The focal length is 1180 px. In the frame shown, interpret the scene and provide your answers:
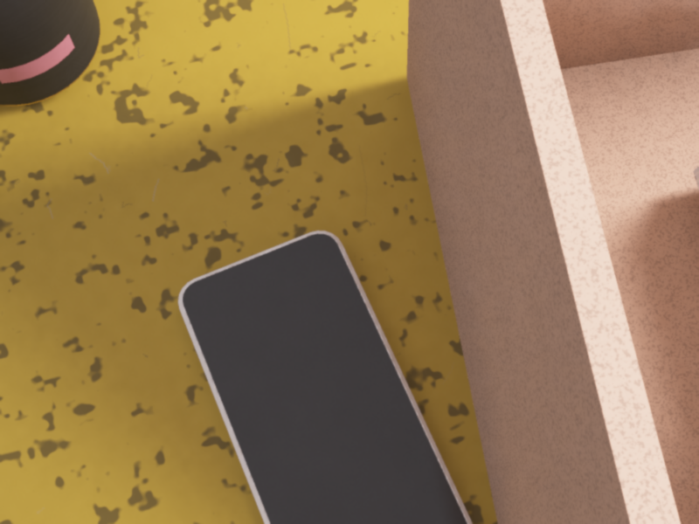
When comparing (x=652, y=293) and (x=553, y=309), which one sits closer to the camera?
(x=553, y=309)

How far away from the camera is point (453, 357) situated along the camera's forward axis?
487 mm

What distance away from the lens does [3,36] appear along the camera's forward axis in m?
0.487

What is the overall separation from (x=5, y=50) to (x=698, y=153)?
0.300m

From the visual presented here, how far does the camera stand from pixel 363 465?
1.518 ft

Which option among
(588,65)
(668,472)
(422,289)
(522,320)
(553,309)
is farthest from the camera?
(588,65)

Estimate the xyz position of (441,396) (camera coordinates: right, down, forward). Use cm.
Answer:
(3.7, 5.5, 48.1)

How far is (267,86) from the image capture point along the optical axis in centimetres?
54.0

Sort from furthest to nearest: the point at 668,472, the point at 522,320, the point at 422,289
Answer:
1. the point at 422,289
2. the point at 668,472
3. the point at 522,320

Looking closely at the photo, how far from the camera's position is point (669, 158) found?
1.695 feet

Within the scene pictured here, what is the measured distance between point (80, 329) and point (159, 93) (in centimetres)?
11.7

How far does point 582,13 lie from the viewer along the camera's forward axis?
49.7cm

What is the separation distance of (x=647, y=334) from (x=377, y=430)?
0.390ft

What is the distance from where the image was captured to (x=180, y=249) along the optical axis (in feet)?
1.673

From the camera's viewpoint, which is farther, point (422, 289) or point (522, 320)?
point (422, 289)

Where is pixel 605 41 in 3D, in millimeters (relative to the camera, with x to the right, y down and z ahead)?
(112, -97, 520)

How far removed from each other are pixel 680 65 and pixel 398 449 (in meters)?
0.219

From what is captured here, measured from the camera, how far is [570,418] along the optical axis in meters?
0.286

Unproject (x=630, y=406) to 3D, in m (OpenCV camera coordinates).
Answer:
(0.060, 0.031, 0.252)

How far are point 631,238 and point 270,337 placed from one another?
0.158 metres

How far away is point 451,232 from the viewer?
46.5cm

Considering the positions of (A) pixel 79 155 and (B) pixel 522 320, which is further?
(A) pixel 79 155

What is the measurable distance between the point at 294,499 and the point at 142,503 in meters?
0.061
